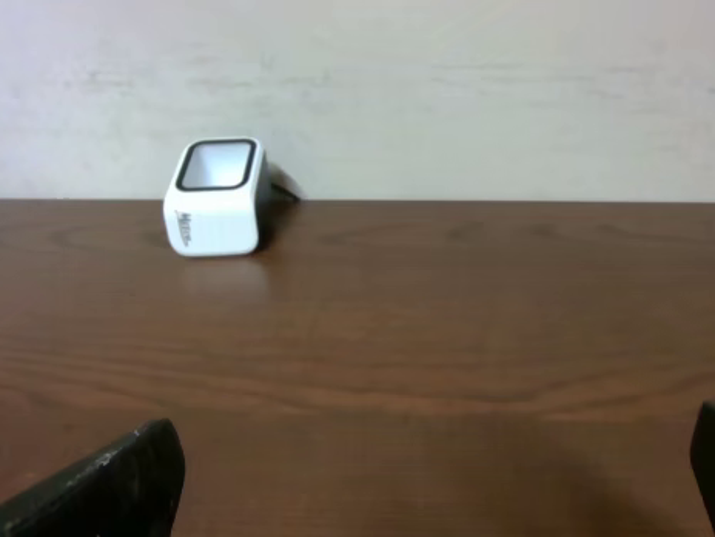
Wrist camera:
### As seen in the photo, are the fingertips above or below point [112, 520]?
Above

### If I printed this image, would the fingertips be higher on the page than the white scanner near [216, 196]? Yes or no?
No

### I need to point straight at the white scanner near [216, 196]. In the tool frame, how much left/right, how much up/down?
19.9 centimetres to the left / 5.5 centimetres down

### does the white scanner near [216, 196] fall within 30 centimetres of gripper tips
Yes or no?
No

